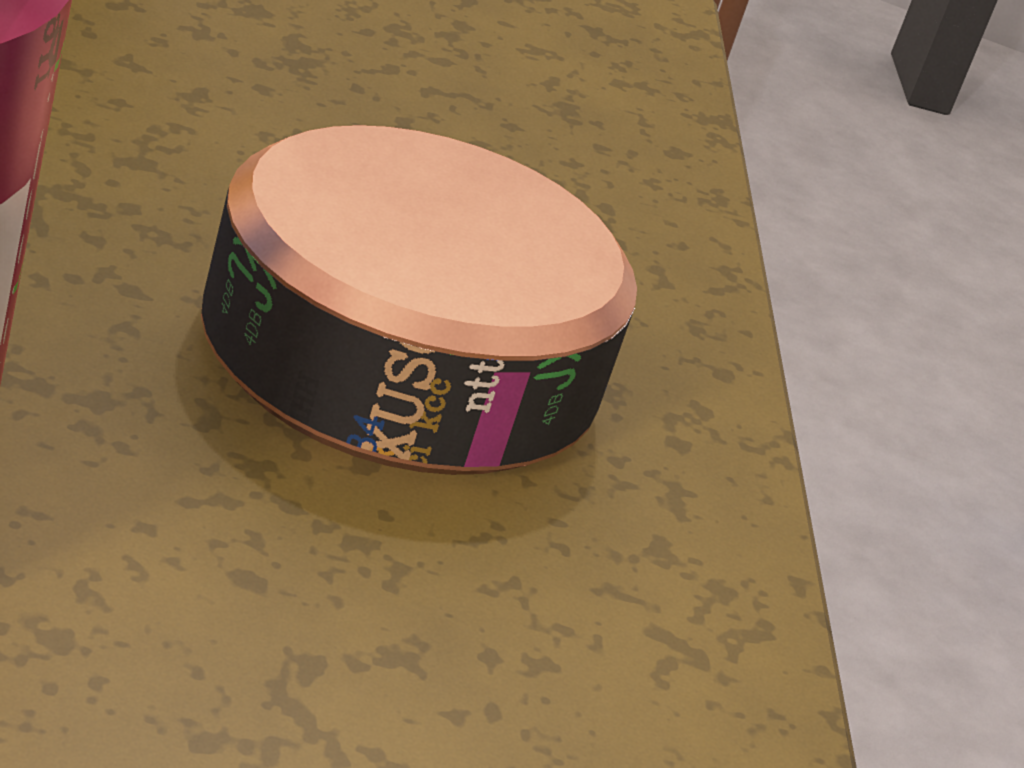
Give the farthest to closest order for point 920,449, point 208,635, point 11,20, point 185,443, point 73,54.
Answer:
1. point 920,449
2. point 73,54
3. point 185,443
4. point 208,635
5. point 11,20

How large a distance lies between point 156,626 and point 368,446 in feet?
0.221

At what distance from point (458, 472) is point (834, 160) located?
7.374 ft

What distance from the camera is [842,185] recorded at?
8.450ft

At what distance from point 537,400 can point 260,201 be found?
66 millimetres

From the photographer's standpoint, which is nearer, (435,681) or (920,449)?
(435,681)

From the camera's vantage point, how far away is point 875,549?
6.373ft

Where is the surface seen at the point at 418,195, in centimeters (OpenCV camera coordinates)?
(-1.9, -3.8, 45.5)

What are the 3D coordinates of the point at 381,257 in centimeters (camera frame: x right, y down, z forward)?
(-2.5, -2.4, 42.9)

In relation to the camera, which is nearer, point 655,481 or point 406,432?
point 406,432

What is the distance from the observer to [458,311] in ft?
1.378

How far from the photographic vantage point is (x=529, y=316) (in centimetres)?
42.6

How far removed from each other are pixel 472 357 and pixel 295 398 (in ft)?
0.119

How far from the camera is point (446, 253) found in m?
0.438

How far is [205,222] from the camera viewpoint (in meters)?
0.494

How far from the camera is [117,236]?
18.84 inches

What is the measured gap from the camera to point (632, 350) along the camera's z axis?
498 millimetres
